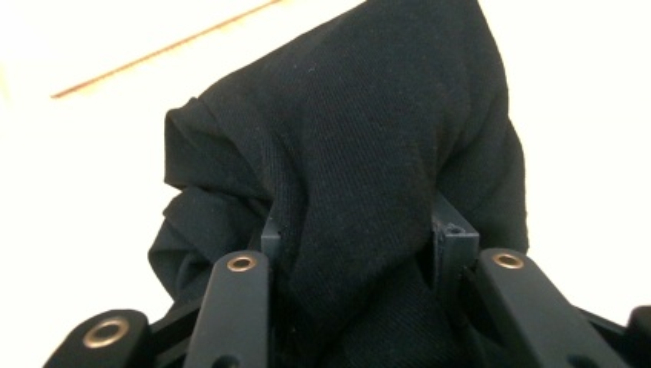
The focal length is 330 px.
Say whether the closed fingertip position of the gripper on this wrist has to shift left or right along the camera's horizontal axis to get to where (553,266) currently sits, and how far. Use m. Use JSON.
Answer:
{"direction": "right", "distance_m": 0.077}

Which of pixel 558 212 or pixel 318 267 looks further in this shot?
pixel 558 212

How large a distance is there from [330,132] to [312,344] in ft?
0.15

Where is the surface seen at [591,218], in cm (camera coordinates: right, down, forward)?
(10.6, 1.4, 13.2)

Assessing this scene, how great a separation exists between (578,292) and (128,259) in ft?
0.56

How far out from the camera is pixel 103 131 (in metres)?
0.16

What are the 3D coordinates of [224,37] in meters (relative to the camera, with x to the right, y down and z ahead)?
(-0.057, -0.083, 0.190)

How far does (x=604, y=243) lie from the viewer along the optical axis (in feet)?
0.42

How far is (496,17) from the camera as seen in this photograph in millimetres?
187

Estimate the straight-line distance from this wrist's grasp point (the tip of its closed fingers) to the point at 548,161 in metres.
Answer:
0.10

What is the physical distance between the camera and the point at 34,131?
16.7 centimetres

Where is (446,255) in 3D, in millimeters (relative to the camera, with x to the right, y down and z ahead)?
(26, 15, 70)

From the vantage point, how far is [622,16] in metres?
0.18

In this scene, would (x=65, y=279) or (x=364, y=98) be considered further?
(x=65, y=279)

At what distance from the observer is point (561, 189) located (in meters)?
0.14

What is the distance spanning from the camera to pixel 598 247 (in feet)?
0.41

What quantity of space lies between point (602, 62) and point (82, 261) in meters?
0.26

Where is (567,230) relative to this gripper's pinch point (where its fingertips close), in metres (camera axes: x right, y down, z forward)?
(0.086, 0.012, 0.018)

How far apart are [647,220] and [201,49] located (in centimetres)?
22.2

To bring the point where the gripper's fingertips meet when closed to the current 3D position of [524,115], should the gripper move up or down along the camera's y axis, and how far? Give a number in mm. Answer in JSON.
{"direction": "up", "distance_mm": 38}

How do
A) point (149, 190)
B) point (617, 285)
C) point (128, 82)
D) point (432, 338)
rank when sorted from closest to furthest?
point (432, 338)
point (617, 285)
point (149, 190)
point (128, 82)

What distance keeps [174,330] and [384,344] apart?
0.134 ft

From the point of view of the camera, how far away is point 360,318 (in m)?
0.07

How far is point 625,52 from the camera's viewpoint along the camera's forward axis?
17.0cm

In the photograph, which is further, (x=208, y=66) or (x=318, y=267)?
(x=208, y=66)

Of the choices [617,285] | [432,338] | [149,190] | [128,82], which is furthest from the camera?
[128,82]

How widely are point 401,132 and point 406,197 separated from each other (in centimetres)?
1.5
